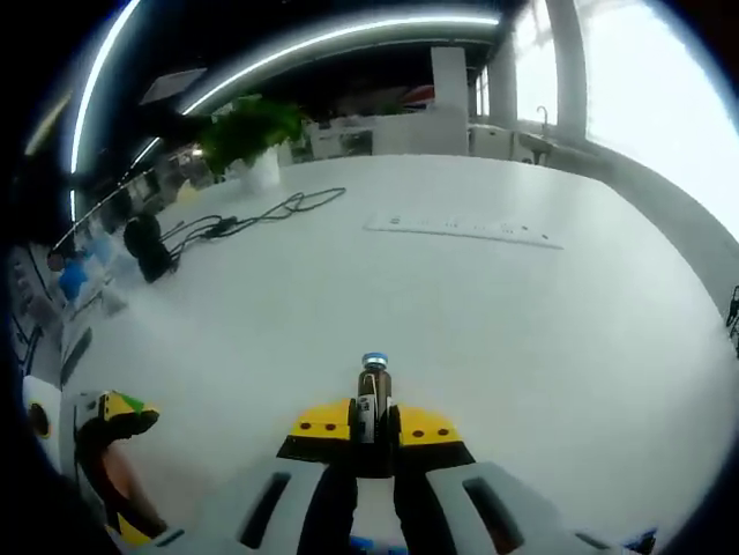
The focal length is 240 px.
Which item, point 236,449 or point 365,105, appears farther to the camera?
point 365,105

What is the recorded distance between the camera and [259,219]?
0.45 meters

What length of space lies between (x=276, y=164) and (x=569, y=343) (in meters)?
0.85

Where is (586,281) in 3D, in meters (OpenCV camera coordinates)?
(0.246, -0.004, 0.219)

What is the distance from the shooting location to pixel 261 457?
12.3 cm

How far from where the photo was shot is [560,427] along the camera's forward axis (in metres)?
0.12

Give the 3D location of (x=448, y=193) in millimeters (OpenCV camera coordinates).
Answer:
(131, -179, 448)

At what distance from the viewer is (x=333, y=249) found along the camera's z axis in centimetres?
31.9

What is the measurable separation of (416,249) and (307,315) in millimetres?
154

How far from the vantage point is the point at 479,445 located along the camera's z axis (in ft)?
0.40

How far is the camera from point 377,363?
0.13 metres

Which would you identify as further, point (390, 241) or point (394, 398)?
point (390, 241)

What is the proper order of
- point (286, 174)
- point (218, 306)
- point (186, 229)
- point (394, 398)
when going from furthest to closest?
point (286, 174)
point (186, 229)
point (218, 306)
point (394, 398)

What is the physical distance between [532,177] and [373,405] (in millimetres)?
719

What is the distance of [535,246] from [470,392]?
23.4 cm

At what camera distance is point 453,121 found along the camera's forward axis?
2.986 ft

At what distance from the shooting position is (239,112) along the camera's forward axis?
0.47 meters

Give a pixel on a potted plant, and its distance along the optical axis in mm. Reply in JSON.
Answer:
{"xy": [246, 138], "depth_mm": 501}
